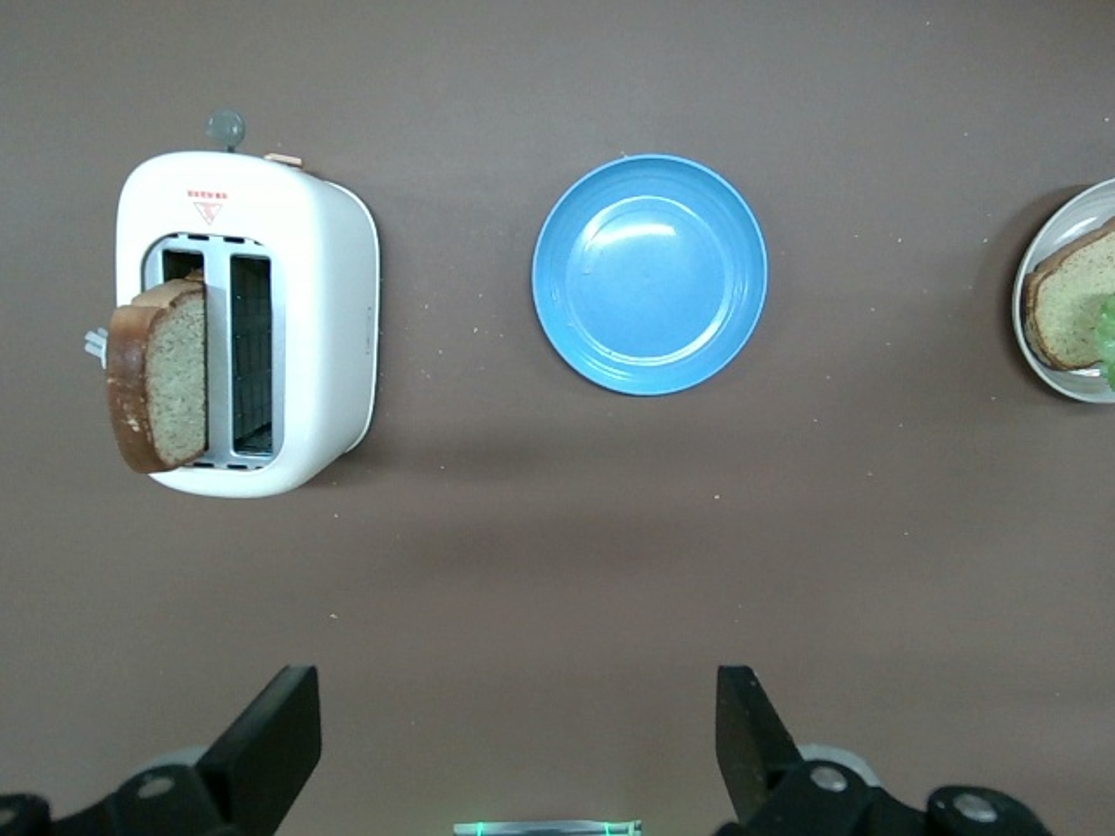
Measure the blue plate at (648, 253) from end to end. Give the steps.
Actual span ≈ 19.8 cm
Edge pixels: (649, 155), (649, 394)
Span in the image = 394 - 155 = 239 px
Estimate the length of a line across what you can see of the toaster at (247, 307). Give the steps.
Actual span ≈ 21.8 cm
Edge pixels: (247, 155), (247, 497)
Span in the image = 497 - 155 = 342 px
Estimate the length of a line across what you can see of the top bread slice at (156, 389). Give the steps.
Actual span ≈ 10.5 cm
Edge pixels: (155, 288), (158, 471)
Span in the image = √((158 - 155)² + (471 - 288)²) = 183 px
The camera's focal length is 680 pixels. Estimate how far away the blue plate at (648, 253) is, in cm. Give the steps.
Distance from the camera = focal length · actual span / span in the image = 680 · 19.8 / 239 = 56.3 cm
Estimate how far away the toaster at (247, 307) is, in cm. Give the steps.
Distance from the camera = focal length · actual span / span in the image = 680 · 21.8 / 342 = 43.3 cm
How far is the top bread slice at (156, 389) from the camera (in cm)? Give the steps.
Distance from the camera = focal length · actual span / span in the image = 680 · 10.5 / 183 = 39.0 cm
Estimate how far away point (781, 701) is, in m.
0.69
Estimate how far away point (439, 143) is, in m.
0.56
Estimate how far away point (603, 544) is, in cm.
64.2
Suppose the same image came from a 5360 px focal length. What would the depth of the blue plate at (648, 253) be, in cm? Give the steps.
Distance from the camera = focal length · actual span / span in the image = 5360 · 19.8 / 239 = 444.1 cm
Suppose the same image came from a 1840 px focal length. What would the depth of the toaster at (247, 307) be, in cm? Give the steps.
Distance from the camera = focal length · actual span / span in the image = 1840 · 21.8 / 342 = 117.3 cm
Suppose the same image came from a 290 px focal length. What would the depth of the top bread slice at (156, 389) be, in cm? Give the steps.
Distance from the camera = focal length · actual span / span in the image = 290 · 10.5 / 183 = 16.6 cm
